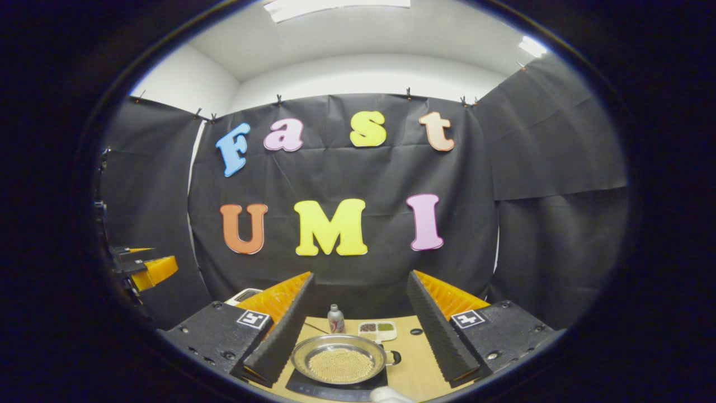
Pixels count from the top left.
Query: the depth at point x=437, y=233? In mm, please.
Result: Roughly 804 mm from the viewpoint.
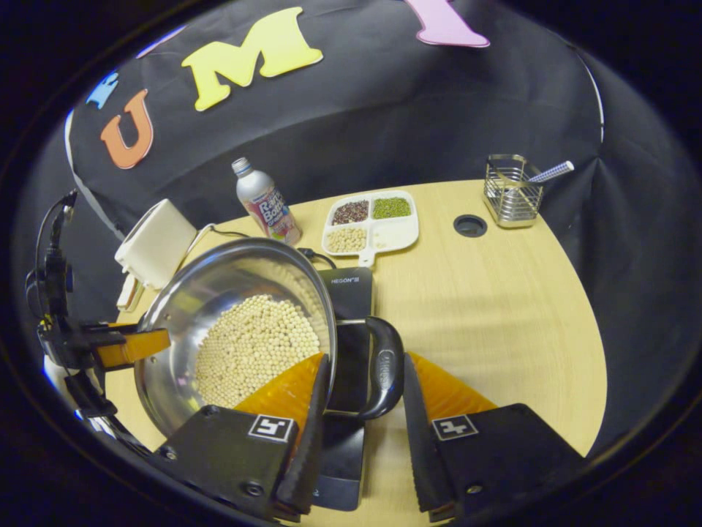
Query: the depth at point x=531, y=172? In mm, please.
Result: Roughly 256 mm from the viewpoint.
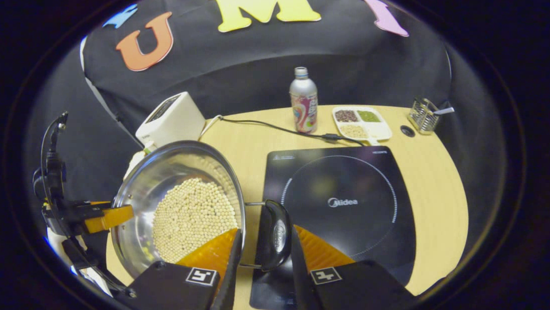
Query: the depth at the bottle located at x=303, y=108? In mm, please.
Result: Roughly 381 mm from the viewpoint.
